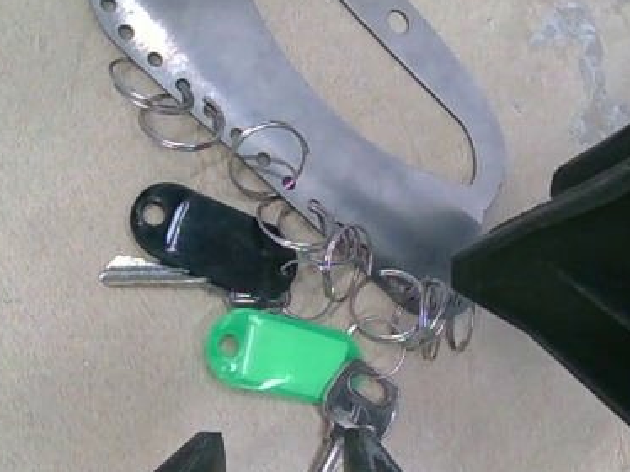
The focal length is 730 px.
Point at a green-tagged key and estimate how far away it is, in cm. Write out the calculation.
Position in the image: (278, 356)
Edge pixels: (208, 341), (340, 367)
Span in pixels = sqrt((340 - 208)**2 + (367 - 341)**2) = 135 px
Real span ~ 3.9 cm
Depth = focal length * real span / span in pixels = 730 * 3.9 / 135 = 21.1 cm
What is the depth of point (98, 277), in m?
0.190
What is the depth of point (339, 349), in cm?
21.1
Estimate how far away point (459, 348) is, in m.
0.233
